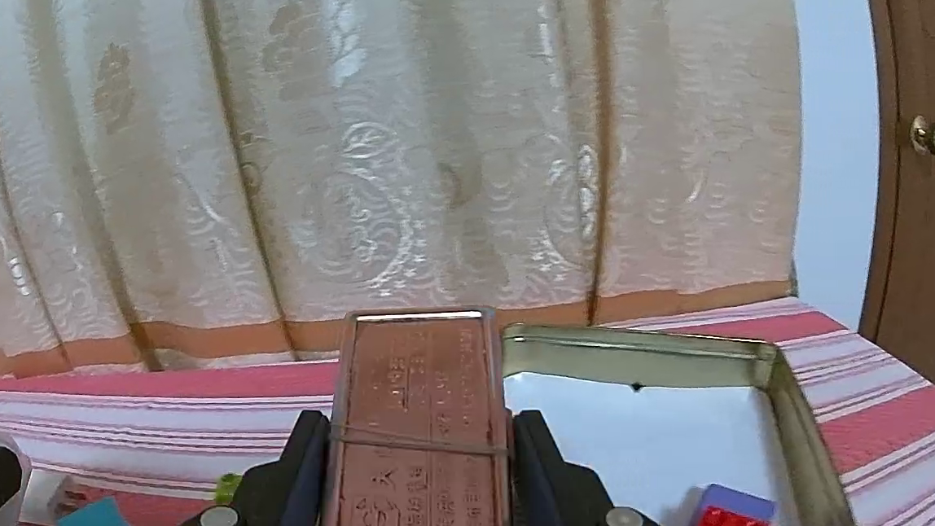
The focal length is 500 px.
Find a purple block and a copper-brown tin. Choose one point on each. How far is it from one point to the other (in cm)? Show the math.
Purple block: at (717, 495), depth: about 19.4 cm
Copper-brown tin: at (418, 510), depth: about 9.8 cm
Gap across the image: about 15.2 cm
Depth gap = 19.4 - 9.8 = 9.6 cm
Straight-line distance = sqrt(gap across the image^2 + depth gap^2) = sqrt(15.2^2 + 9.6^2) = 18.0 cm
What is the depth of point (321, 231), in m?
0.399
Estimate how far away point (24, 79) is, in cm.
30.4
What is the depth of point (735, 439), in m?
0.249
